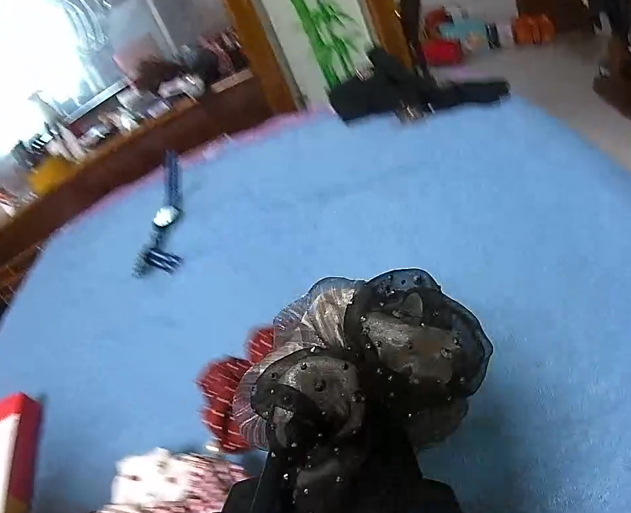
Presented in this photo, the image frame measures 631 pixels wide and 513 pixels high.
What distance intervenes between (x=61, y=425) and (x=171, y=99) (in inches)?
26.67

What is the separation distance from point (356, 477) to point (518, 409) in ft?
0.47

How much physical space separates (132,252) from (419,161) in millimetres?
377

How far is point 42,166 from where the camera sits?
0.81 m

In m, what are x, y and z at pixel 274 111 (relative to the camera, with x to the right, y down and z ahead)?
(-0.088, -0.313, 0.832)

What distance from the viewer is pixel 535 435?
175 millimetres

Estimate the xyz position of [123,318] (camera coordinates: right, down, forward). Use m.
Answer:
(-0.206, 0.058, 0.400)

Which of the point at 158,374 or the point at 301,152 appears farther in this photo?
the point at 301,152

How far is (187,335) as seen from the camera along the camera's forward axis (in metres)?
0.34

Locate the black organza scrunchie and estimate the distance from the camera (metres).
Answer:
(372,362), 0.107 metres

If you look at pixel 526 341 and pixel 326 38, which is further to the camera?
pixel 326 38

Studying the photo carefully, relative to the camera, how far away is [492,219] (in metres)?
0.32

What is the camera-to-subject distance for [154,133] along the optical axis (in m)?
0.80

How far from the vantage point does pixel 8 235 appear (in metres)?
0.91

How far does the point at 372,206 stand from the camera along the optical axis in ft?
1.27

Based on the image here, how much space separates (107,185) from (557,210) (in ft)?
2.91

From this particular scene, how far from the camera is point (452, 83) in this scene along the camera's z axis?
1.701 ft

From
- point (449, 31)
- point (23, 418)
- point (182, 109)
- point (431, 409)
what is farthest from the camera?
point (449, 31)
